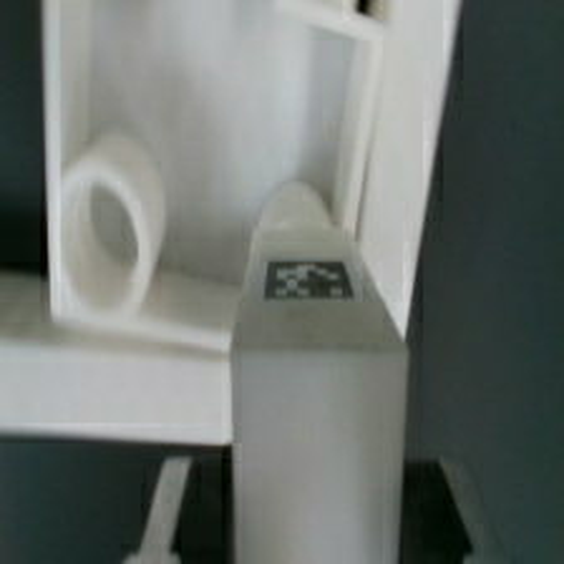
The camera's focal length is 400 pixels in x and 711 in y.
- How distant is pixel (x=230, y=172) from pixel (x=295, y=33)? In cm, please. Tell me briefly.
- Roughly 4.2 centimetres.
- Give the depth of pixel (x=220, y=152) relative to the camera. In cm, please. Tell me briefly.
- Roughly 17.0 centimetres.
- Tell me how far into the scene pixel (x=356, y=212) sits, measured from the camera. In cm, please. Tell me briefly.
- Pixel (x=356, y=212) sits about 15.6 centimetres away.
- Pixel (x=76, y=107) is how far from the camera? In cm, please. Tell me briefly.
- Roughly 15.6 centimetres from the viewpoint.
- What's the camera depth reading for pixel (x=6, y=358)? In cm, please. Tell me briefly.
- About 15.1 centimetres from the camera.
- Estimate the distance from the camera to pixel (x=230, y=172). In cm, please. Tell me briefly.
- I'd estimate 17.2 centimetres.
